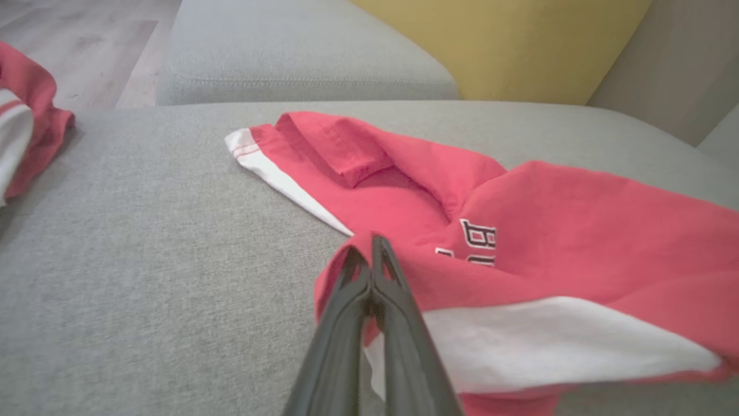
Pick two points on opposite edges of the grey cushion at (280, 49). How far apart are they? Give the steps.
Real size ≈ 50.7 cm
Edges: (167, 52), (419, 47)
Size in the image = √((419 − 167)² + (52 − 47)²) = 252 px
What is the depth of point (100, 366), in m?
0.10
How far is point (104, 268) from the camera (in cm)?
13.0
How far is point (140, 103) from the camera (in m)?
0.94
